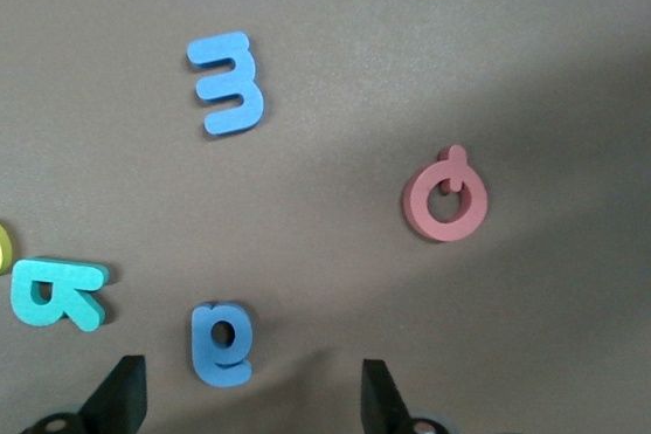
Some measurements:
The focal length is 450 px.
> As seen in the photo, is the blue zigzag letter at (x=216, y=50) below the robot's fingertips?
no
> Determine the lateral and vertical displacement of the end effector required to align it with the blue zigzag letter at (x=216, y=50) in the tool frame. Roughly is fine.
14 mm left, 124 mm up
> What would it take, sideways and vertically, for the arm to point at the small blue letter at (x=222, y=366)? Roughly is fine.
13 mm left, 1 mm up
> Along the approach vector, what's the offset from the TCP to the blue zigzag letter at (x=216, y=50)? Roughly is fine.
19 mm
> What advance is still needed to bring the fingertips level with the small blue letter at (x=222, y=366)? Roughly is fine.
17 mm
